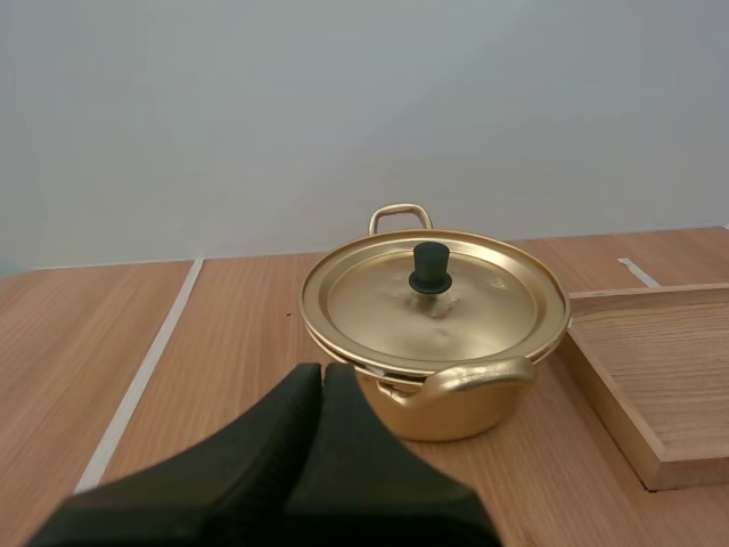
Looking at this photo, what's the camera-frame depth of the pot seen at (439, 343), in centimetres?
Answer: Approximately 24.3 centimetres.
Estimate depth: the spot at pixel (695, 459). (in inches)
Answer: Depth: 9.1 inches.
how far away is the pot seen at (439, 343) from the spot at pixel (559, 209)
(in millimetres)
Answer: The distance is about 321 millimetres.
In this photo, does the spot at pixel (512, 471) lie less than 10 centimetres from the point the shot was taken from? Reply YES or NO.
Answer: NO
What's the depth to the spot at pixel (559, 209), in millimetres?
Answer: About 492 millimetres.
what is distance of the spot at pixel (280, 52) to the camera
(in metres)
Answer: It's roughly 0.389 metres from the lens.
